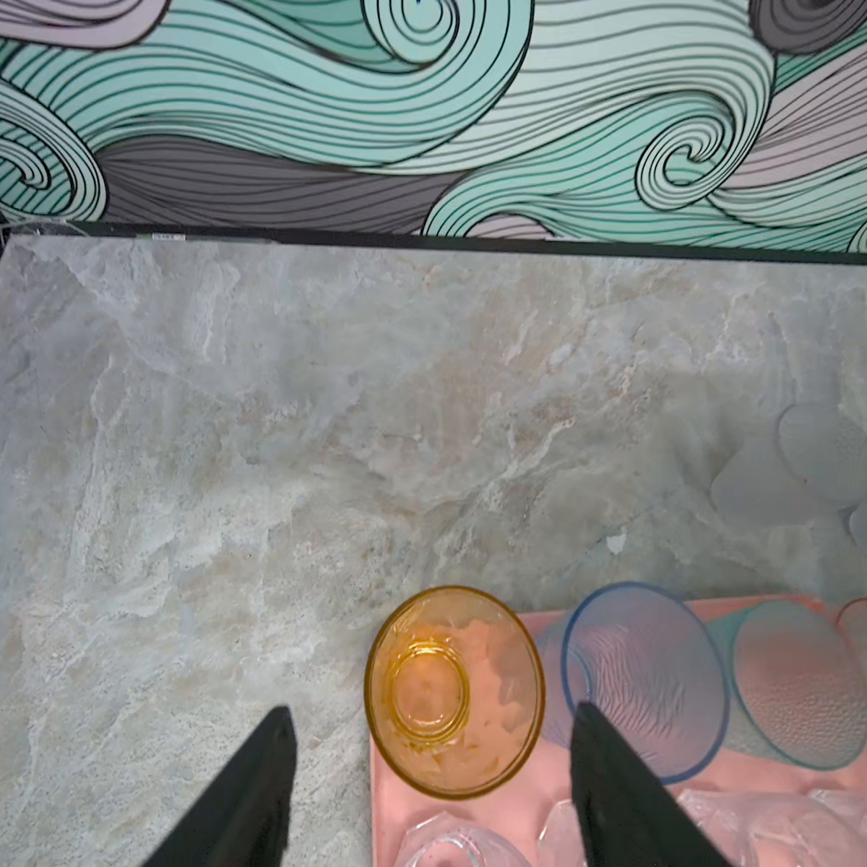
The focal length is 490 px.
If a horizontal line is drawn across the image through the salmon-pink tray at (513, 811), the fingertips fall above it.
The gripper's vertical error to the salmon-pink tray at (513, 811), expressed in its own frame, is 267 mm down.
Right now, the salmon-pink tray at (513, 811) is 299 mm from the gripper tips.
